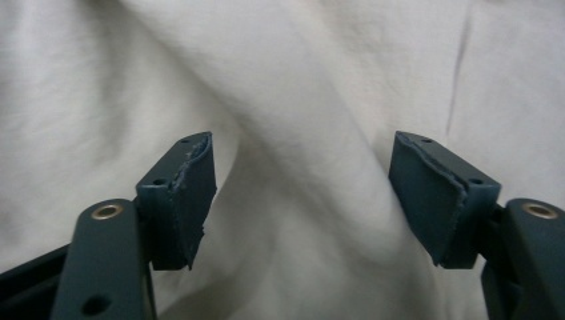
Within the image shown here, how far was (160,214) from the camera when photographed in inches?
2.79

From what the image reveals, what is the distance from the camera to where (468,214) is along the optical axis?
69 mm

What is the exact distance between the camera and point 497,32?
133 millimetres

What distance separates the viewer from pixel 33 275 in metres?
0.06

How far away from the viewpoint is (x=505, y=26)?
0.442 ft

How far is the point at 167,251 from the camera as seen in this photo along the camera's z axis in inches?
2.95

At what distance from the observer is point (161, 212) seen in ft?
0.23
